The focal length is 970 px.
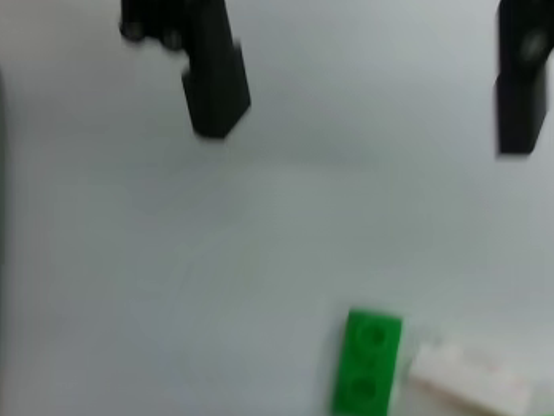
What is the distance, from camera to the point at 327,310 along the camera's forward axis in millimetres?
278

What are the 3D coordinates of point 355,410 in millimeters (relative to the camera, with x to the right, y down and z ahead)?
(21, 54, 258)

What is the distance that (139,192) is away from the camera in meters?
0.30

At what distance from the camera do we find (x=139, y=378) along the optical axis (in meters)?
0.27

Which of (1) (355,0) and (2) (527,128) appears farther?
(1) (355,0)

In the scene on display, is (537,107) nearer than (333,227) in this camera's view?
Yes

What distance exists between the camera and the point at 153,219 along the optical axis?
0.29m

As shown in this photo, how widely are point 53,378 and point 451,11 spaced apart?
16.9 cm

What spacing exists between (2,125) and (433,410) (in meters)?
0.15

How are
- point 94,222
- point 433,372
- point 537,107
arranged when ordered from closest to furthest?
point 537,107 < point 433,372 < point 94,222

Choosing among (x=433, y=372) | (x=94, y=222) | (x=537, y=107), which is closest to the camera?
(x=537, y=107)

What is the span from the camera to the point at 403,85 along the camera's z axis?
0.31 meters

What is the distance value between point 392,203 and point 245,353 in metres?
0.06

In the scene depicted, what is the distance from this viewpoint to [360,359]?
10.38 inches

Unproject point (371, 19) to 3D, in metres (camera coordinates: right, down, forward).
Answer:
(0.030, -0.061, 0.317)

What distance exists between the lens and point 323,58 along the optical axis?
312 millimetres

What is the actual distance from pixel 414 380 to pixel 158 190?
0.10m

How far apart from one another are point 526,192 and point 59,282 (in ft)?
0.46

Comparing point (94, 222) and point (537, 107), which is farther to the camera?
point (94, 222)

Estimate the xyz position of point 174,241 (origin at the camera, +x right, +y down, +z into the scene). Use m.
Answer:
(-0.031, 0.010, 0.289)

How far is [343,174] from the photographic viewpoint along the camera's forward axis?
0.29m

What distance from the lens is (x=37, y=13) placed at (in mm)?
324
